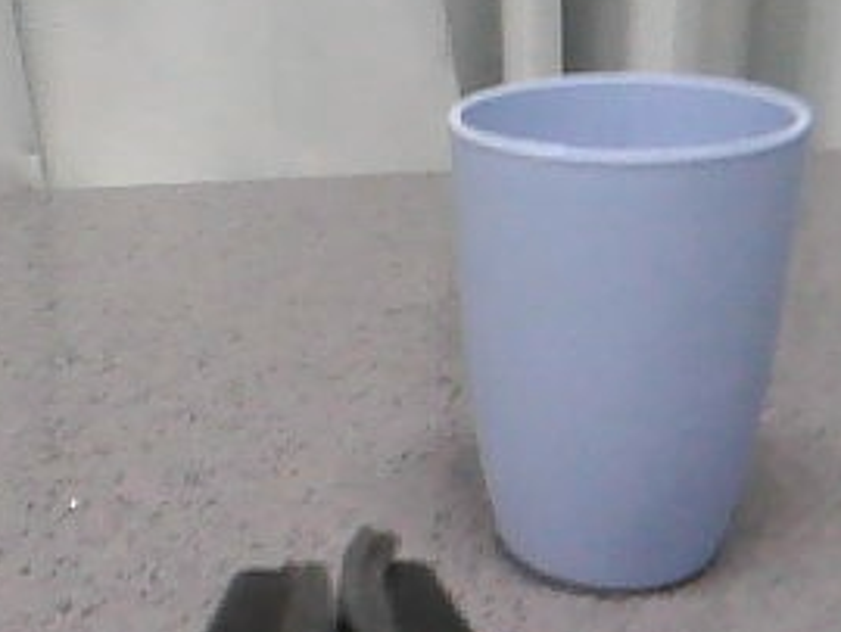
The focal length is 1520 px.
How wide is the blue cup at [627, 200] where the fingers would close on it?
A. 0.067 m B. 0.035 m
A.

